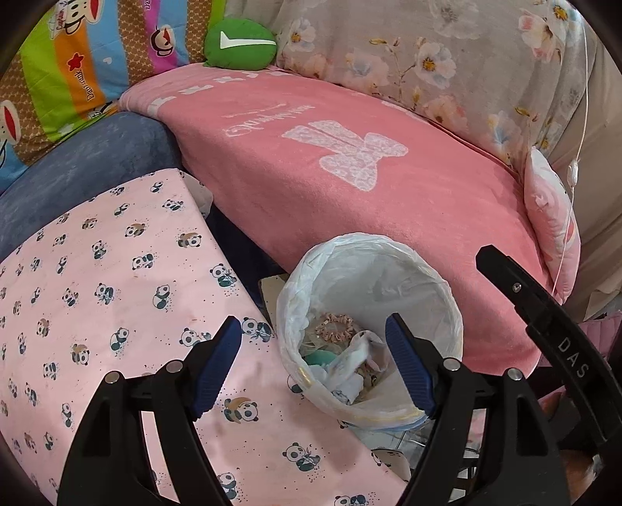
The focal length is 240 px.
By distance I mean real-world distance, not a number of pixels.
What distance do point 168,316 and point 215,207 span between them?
1.363 ft

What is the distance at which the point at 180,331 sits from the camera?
22.8 cm

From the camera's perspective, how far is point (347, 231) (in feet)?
1.238

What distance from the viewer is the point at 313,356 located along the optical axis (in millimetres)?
407

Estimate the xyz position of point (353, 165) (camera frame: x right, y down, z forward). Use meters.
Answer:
(0.075, -0.158, 0.410)

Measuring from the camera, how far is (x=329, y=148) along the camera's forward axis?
43.1cm

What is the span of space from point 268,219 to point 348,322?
0.866 feet

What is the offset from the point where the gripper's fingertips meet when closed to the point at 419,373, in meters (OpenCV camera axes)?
(0.042, 0.012, -0.052)

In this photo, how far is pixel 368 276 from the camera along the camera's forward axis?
0.394m

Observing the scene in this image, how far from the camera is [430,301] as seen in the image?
33.7cm

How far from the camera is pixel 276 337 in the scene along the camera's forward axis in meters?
0.255

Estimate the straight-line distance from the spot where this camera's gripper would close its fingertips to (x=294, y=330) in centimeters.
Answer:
11.9

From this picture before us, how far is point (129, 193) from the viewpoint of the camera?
1.100 feet

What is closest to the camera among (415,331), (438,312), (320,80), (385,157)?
(438,312)

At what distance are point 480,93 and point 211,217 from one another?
37.94 inches

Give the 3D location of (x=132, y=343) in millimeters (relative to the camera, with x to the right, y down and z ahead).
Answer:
(-205, 104, 202)

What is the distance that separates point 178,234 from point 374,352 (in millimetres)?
398

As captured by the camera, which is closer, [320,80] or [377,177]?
[377,177]

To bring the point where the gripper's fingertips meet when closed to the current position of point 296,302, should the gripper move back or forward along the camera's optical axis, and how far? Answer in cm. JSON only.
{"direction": "forward", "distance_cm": 12.9}

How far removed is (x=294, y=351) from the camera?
0.226 metres

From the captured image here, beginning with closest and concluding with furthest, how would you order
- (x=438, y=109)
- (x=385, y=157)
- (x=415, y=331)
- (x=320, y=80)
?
(x=415, y=331) → (x=385, y=157) → (x=438, y=109) → (x=320, y=80)

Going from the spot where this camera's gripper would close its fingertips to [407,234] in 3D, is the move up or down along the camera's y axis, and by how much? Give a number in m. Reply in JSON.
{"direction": "up", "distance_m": 0.063}

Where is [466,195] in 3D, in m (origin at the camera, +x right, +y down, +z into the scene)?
(0.353, -0.131, 0.453)

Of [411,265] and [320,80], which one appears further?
[320,80]

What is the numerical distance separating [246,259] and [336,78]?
0.842 m

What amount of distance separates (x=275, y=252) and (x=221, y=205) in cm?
19.7

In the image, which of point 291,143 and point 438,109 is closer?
point 291,143
